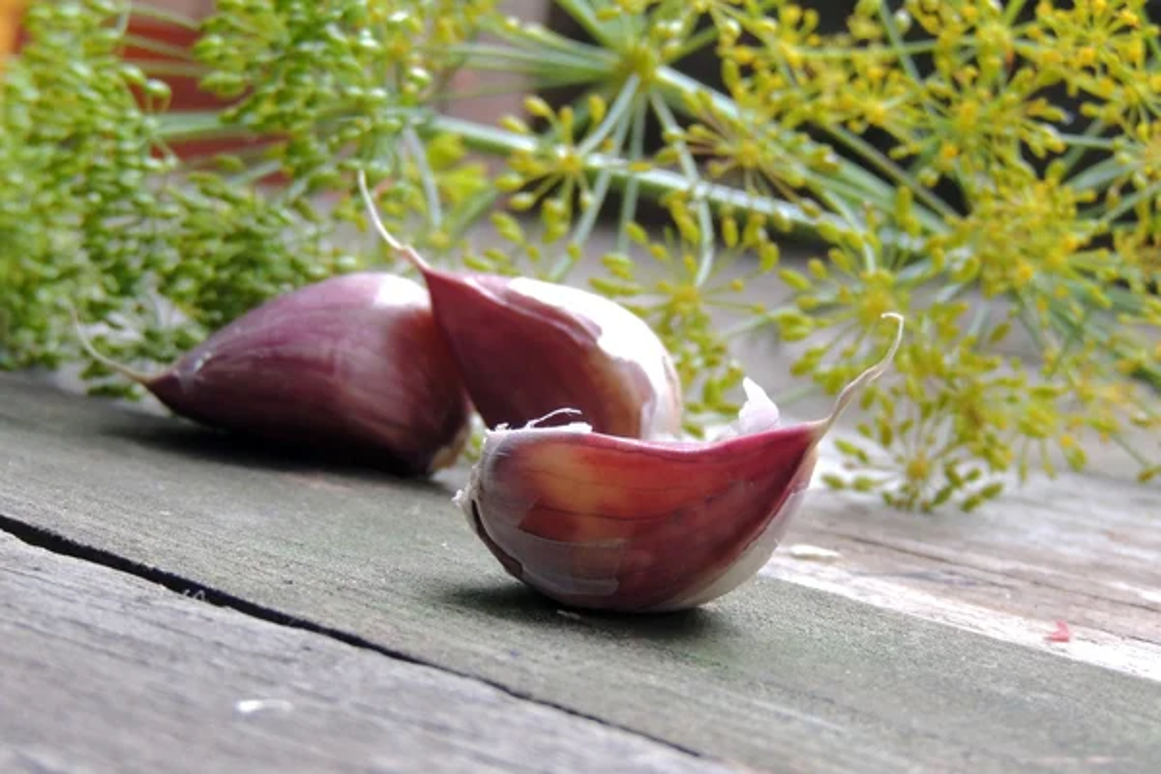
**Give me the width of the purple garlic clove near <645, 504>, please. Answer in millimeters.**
13 mm

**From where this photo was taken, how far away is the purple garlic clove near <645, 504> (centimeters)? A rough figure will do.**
18 cm

